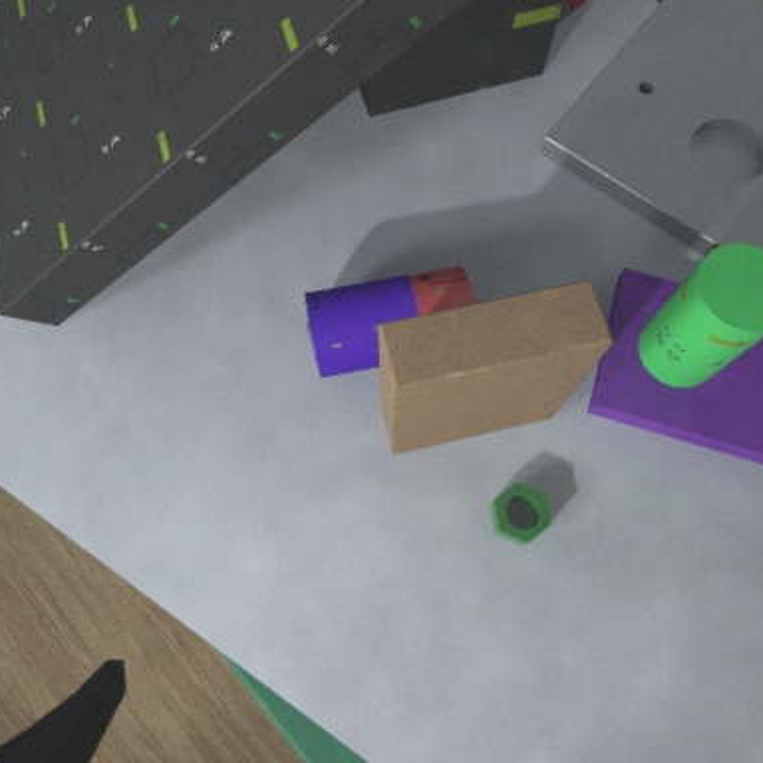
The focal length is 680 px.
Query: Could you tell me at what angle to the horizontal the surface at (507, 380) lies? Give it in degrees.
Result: 90
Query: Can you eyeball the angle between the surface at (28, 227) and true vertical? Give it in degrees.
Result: 55
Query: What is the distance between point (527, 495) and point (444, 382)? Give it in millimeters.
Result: 78
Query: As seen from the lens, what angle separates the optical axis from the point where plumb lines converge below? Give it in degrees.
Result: 19
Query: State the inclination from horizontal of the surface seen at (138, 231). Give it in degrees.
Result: 90
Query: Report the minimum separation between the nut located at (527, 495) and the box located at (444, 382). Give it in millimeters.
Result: 22
